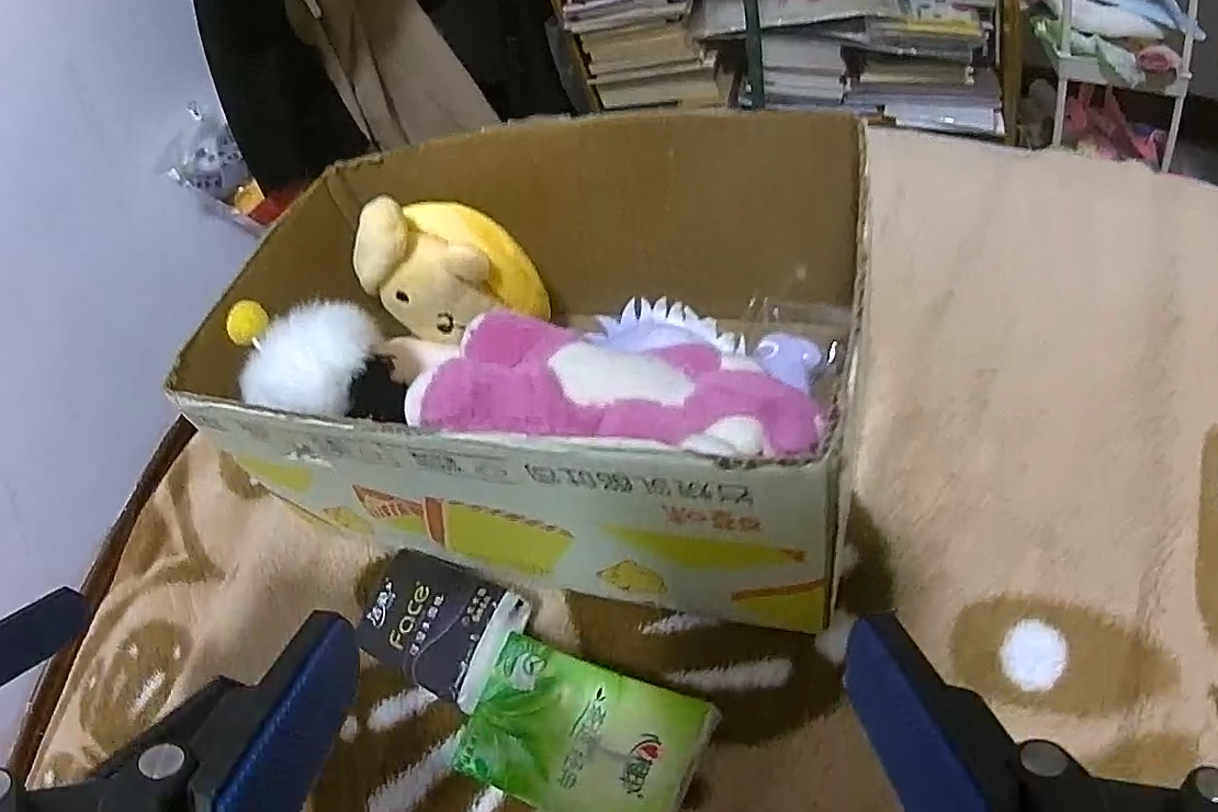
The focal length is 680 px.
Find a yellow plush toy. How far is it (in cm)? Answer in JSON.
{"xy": [442, 268], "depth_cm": 24.6}
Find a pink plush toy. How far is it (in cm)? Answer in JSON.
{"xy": [607, 388], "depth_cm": 18.8}
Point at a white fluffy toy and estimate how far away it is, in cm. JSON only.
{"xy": [305, 367], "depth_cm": 20.7}
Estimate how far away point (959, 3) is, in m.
0.74
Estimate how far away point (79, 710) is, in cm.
30.4
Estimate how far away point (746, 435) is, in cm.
17.9
